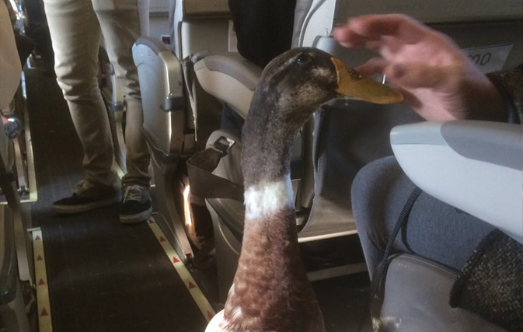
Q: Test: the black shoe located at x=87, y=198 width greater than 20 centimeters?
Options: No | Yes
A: No
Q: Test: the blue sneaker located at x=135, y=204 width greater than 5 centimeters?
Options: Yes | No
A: Yes
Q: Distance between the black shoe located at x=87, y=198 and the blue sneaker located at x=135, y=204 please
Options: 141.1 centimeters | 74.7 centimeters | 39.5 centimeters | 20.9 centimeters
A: 20.9 centimeters
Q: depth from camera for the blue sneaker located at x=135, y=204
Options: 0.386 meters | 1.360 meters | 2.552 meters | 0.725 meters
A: 2.552 meters
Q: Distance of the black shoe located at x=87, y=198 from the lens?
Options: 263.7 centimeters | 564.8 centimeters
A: 263.7 centimeters
